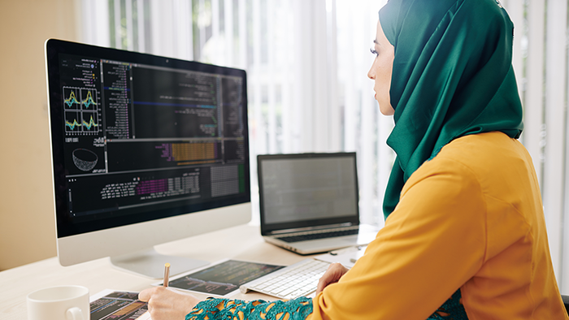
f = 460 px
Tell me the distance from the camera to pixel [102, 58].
About 36.4 inches from the camera.
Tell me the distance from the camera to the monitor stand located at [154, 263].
Looks like 41.4 inches.
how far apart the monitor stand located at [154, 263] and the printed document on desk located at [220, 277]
Estimated: 7.2 inches.
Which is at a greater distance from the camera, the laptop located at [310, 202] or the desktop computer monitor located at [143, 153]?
The laptop, by depth.
